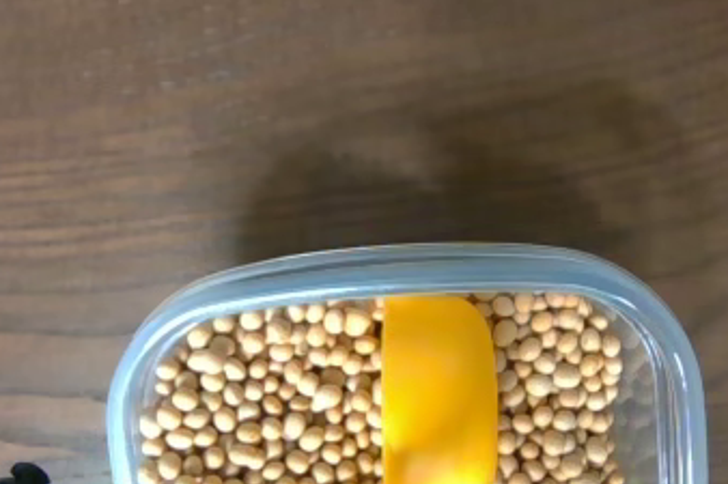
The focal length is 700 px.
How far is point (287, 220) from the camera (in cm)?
25.4
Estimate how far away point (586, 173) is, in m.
0.247
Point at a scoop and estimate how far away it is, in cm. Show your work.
Position in the image: (440, 422)
Opposite edges: (384, 473), (494, 473)
Size in the image = 494 - 384 = 110 px
True size ~ 3.1 cm
Distance from the camera = focal length * true size / size in the image = 700 * 3.1 / 110 = 19.7 cm
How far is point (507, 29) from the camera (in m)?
0.241
